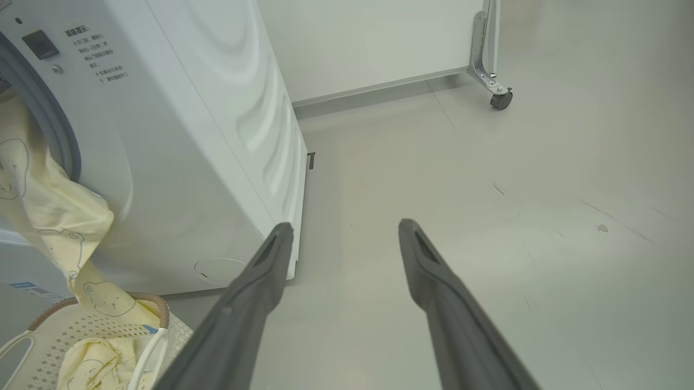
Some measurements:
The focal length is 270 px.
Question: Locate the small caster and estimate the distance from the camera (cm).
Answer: <500, 101>, 78.1 centimeters

